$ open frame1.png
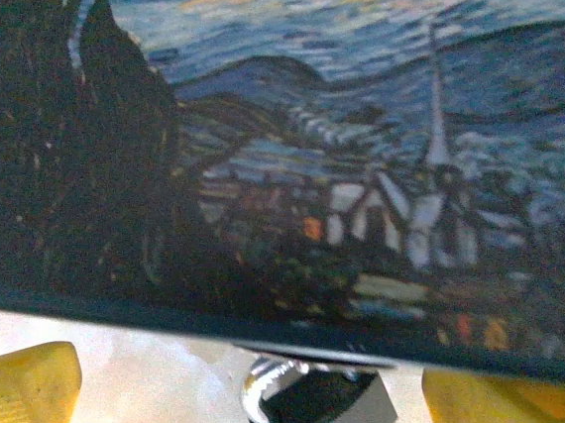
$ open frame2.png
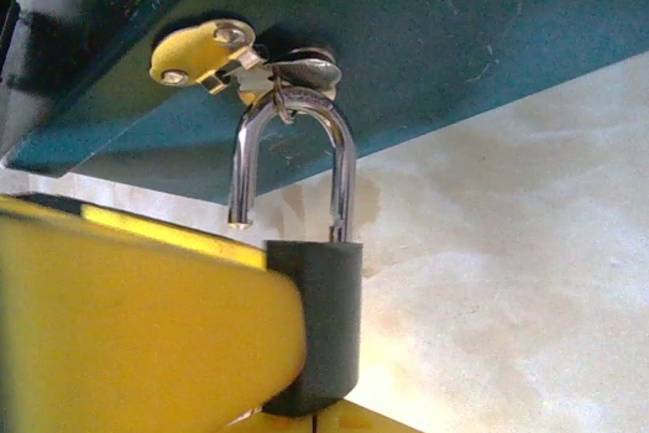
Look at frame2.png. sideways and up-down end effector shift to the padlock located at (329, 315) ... Right: 0.003 metres / up: 0.027 metres
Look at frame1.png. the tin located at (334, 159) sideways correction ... Right: 0.011 metres
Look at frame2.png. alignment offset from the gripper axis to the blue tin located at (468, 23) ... Right: 0.026 metres / up: 0.070 metres
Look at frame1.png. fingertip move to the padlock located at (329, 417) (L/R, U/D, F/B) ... Right: 0.017 metres / down: 0.003 metres / back: 0.012 metres
